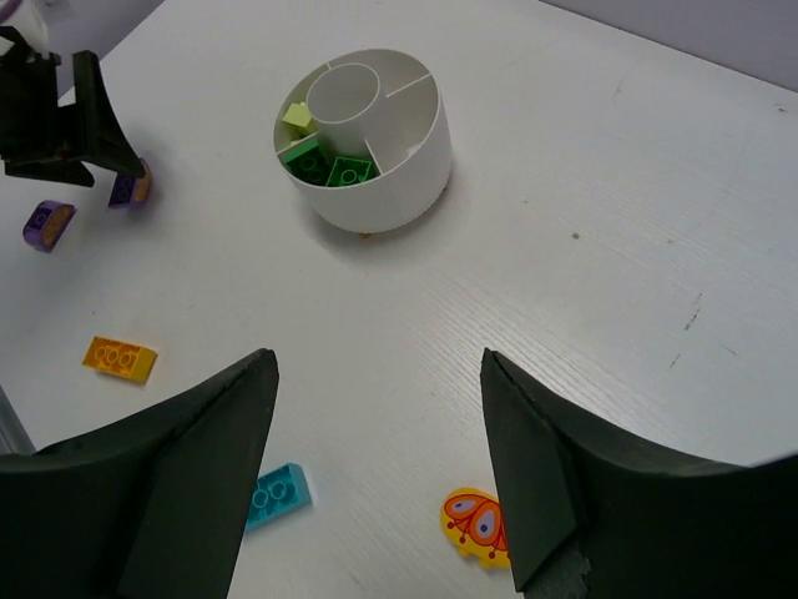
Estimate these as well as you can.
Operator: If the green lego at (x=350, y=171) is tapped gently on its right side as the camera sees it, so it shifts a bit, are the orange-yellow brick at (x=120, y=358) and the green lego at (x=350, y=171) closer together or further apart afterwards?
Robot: closer together
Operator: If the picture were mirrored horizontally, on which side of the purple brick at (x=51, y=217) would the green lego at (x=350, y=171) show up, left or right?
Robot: left
